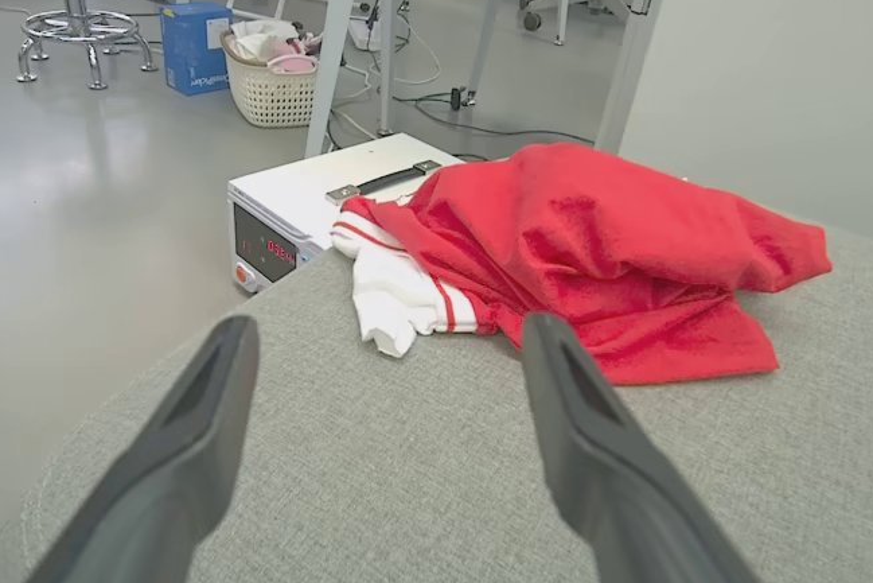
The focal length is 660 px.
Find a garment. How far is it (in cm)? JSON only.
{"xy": [564, 232], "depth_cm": 29.5}
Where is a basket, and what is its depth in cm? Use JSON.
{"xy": [272, 94], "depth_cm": 142.9}
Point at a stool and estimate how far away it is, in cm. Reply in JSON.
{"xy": [80, 27], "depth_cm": 165.9}
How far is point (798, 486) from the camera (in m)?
0.251
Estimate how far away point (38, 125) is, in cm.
153.8
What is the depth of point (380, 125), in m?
1.506
